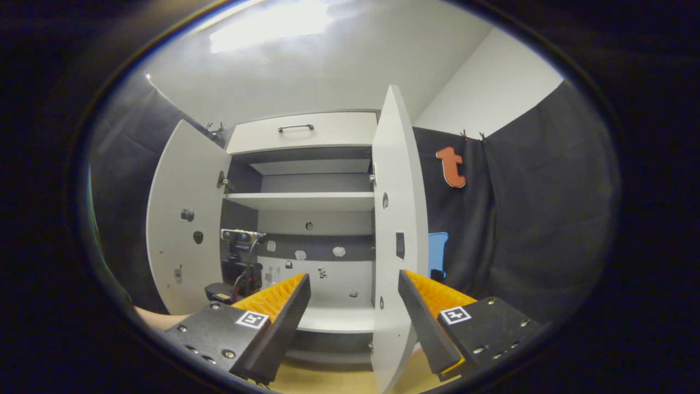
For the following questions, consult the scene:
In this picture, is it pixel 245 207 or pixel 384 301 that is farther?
pixel 245 207

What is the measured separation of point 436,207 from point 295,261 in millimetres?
717

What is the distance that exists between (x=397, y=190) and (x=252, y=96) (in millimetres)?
2367

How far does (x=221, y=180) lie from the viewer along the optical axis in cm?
40.7

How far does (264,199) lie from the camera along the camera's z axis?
18.44 inches

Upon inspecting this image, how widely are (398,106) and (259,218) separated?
671 millimetres

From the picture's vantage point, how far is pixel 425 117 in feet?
6.453

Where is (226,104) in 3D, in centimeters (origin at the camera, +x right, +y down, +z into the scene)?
(-166.7, -147.7, 155.7)

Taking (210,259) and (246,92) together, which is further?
(246,92)

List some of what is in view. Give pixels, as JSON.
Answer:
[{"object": "yellowish table", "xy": [333, 380]}]

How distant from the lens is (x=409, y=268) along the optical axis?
0.596ft

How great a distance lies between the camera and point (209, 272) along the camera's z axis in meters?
0.316

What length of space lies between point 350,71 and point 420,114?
1.244m

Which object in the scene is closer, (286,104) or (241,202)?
(241,202)

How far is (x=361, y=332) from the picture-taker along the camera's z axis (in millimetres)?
396

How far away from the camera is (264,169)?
0.626 metres

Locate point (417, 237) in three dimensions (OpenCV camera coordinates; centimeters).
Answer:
(6.9, 4.3, 16.9)

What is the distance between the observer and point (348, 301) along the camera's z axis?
627mm
